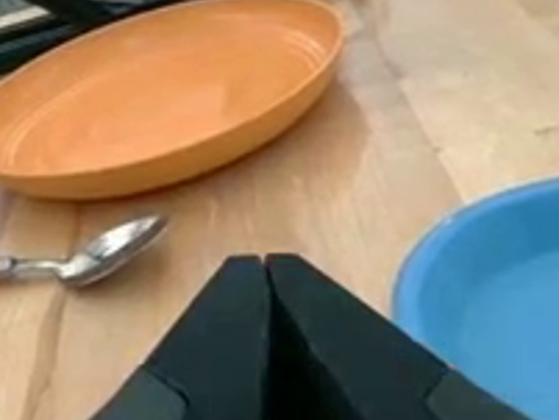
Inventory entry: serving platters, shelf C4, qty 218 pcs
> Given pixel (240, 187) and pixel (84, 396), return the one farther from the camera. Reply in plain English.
Pixel (240, 187).
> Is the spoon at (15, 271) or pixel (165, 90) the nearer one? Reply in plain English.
The spoon at (15, 271) is nearer the lens.
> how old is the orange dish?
can't tell from a photo
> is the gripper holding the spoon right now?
no, it's on the table
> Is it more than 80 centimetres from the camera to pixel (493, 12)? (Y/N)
N.
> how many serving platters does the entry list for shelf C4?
The entry lists 218 pcs on shelf C4.
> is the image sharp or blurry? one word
Blurry
